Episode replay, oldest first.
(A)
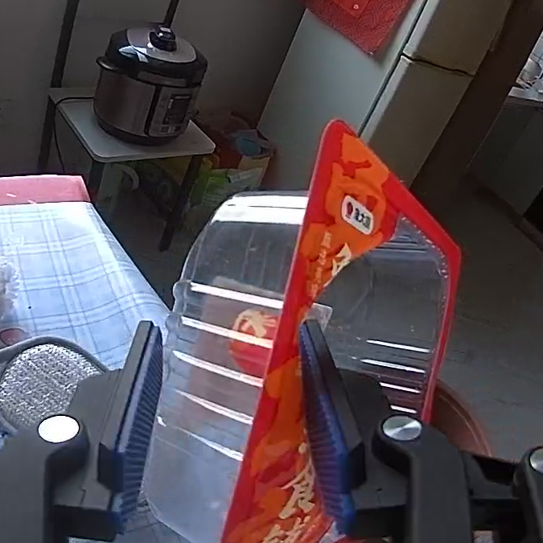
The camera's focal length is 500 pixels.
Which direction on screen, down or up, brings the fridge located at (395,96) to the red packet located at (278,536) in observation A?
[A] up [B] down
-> B
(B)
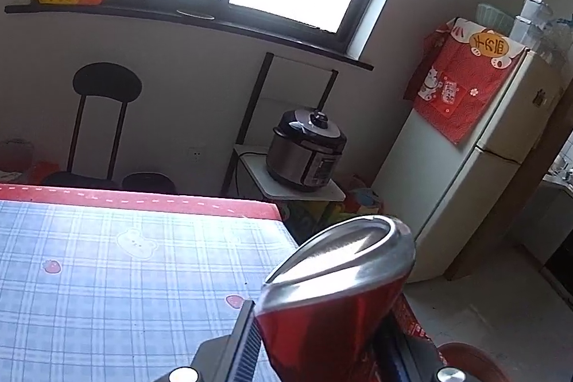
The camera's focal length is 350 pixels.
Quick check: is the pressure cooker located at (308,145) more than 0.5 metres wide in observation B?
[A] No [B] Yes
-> A
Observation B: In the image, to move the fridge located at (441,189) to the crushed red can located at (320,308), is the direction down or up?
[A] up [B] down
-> B
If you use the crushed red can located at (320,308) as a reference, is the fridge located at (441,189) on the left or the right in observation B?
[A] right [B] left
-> A
